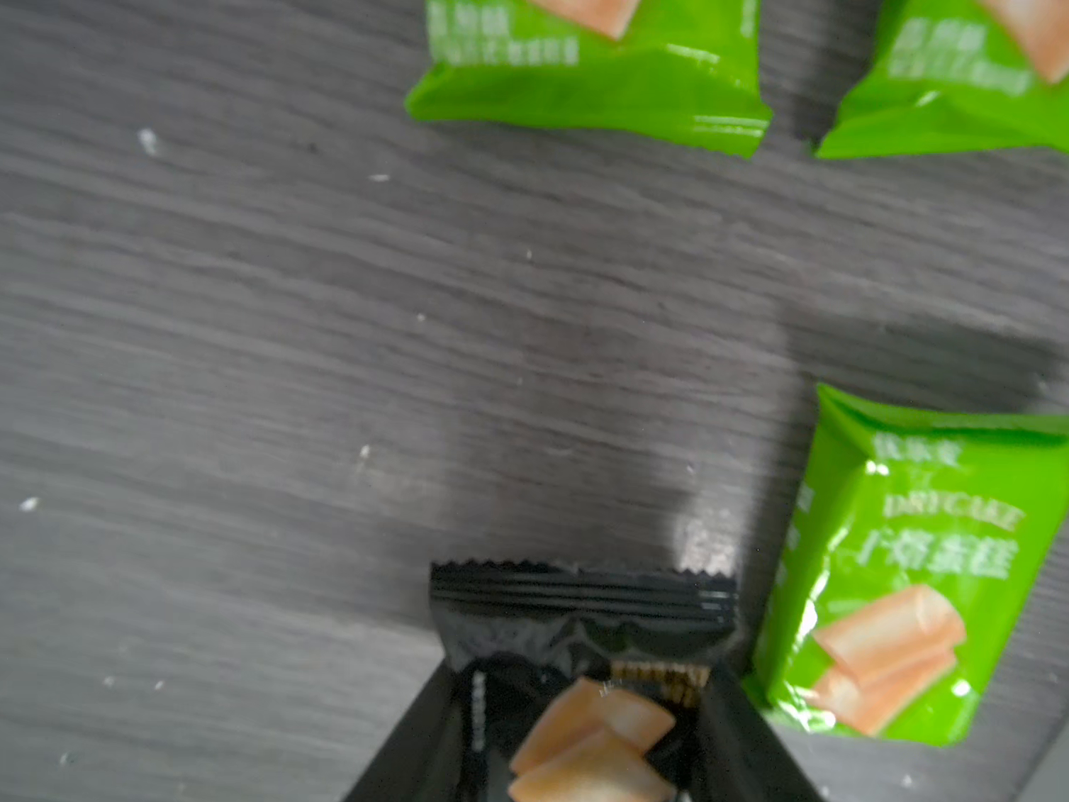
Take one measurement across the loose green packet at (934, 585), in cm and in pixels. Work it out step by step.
Real size ≈ 6.7 cm
Edges: (896, 739), (978, 414)
Size in pixels = sqrt((978 - 896)^2 + (739 - 414)^2) = 335 px
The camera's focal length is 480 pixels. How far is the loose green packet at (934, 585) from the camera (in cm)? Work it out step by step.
Distance = focal length * real size / size in pixels = 480 * 6.7 / 335 = 9.6 cm
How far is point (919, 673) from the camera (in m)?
0.095
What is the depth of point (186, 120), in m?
0.075
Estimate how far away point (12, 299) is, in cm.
8.2
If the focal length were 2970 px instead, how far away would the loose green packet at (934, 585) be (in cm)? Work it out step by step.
Distance = focal length * real size / size in pixels = 2970 * 6.7 / 335 = 59.4 cm
